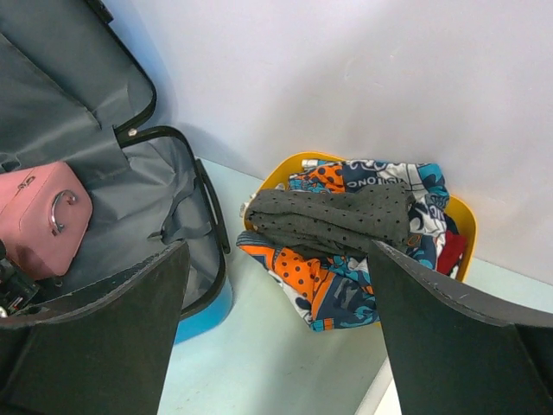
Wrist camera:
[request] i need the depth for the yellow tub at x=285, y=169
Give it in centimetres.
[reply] 57.1 centimetres
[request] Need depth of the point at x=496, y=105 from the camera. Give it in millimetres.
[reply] 377 millimetres
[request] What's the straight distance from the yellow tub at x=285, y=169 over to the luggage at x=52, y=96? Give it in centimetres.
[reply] 46.9 centimetres
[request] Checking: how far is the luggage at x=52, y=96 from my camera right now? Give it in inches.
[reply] 24.9 inches
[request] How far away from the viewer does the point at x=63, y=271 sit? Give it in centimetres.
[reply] 54.6 centimetres
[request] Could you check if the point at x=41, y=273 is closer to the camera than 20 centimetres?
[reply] no
